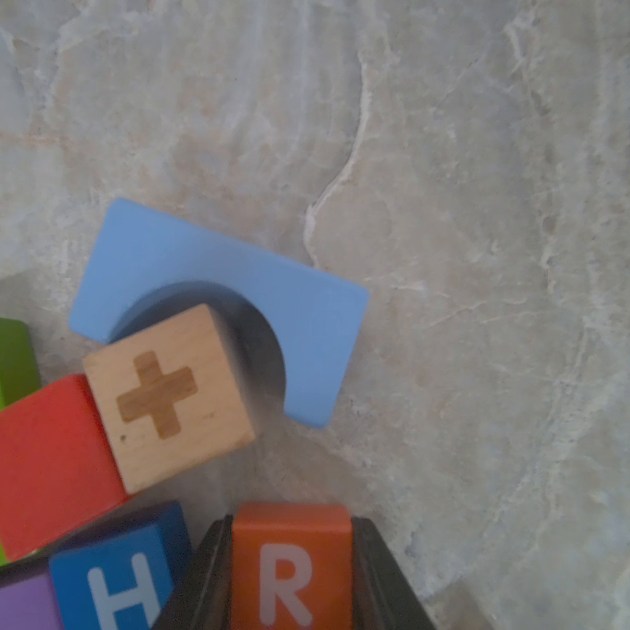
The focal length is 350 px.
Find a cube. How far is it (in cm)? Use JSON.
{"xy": [165, 379], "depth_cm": 7.6}
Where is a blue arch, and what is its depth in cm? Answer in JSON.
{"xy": [154, 256], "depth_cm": 7.8}
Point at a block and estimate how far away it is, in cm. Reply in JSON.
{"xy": [39, 451], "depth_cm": 7.8}
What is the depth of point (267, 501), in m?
0.103
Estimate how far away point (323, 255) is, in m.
0.107
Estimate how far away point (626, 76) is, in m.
0.106
